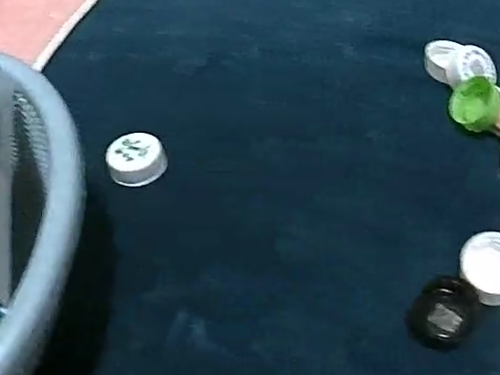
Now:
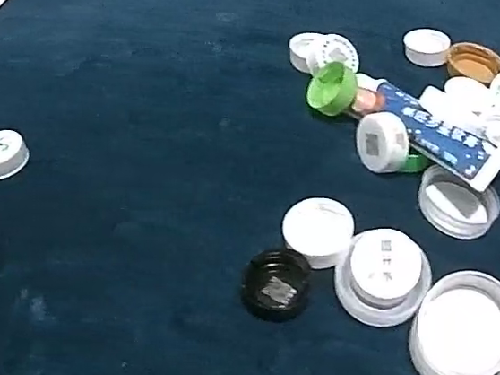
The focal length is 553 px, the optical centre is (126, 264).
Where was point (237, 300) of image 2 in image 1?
[403, 327]
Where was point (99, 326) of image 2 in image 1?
[265, 353]
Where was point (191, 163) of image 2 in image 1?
[342, 178]
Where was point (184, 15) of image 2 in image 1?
[306, 13]
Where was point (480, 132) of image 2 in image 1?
out of view
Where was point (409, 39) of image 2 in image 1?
out of view
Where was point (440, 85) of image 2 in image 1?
out of view
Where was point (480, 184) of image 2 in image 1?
out of view
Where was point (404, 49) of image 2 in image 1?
out of view
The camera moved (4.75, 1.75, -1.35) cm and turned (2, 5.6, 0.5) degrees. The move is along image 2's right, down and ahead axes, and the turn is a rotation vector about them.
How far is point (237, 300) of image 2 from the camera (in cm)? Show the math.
In image 1: (403, 327)
Lens distortion: too large to triangulate
Depth ≈ 22.9 cm
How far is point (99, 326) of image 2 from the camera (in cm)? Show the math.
In image 1: (265, 353)
Lens distortion: too large to triangulate
Depth ≈ 23.6 cm
